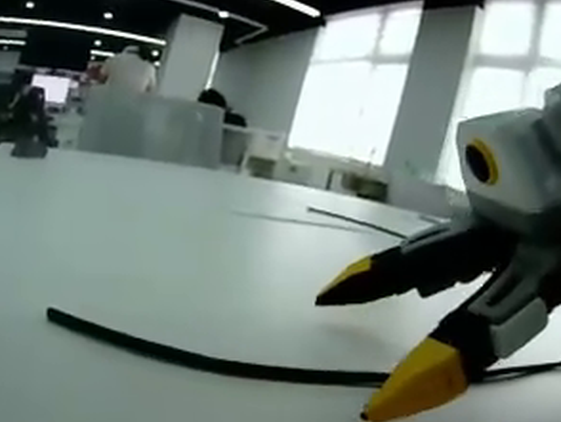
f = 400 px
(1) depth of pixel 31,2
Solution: 525.7 centimetres
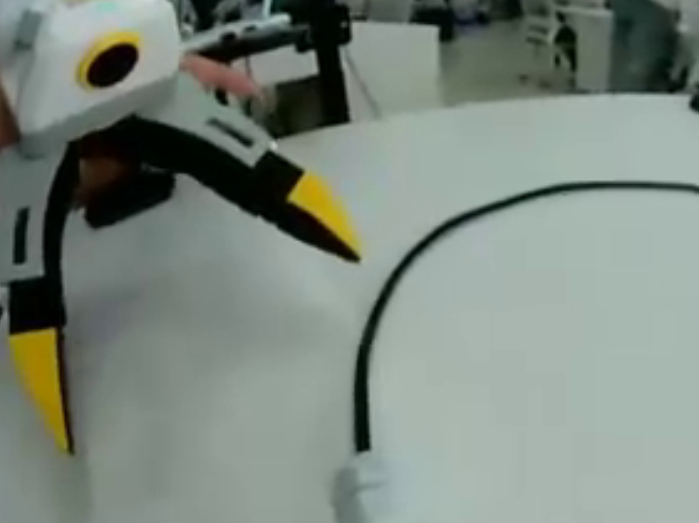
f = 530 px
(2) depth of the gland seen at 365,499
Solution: 18.0 centimetres
